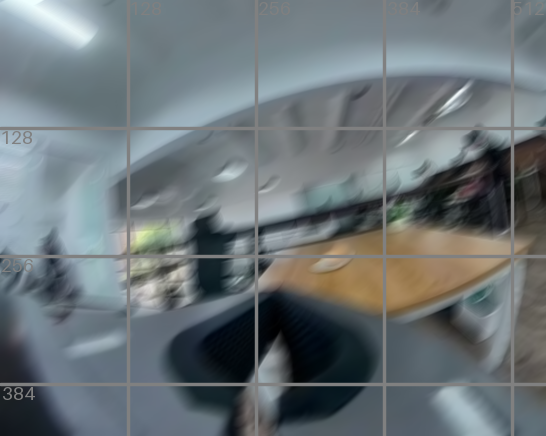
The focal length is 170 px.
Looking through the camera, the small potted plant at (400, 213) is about 0.96 metres away.
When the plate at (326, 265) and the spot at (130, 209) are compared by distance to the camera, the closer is the plate at (326, 265).
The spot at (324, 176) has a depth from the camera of 6.39 metres.
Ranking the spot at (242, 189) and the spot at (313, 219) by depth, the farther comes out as the spot at (242, 189).
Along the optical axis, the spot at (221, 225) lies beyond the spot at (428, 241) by 6.86 metres.
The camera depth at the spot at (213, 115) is 1.59 metres.
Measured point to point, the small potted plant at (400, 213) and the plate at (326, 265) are 0.69 metres apart.
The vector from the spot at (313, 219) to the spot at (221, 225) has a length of 6.59 metres.
